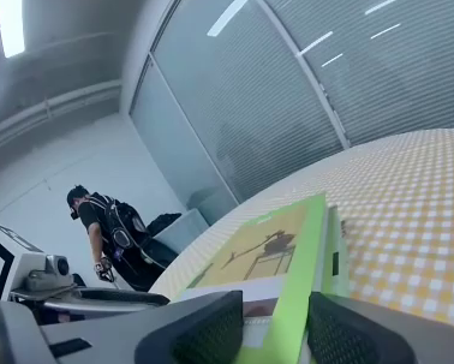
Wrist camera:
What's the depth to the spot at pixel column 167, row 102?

roughly 177.5 cm

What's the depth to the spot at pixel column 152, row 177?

roughly 252.0 cm

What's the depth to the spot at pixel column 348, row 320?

roughly 5.3 cm

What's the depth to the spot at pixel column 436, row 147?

roughly 22.8 cm

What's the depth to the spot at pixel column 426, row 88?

roughly 45.4 cm

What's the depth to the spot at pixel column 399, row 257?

roughly 11.7 cm

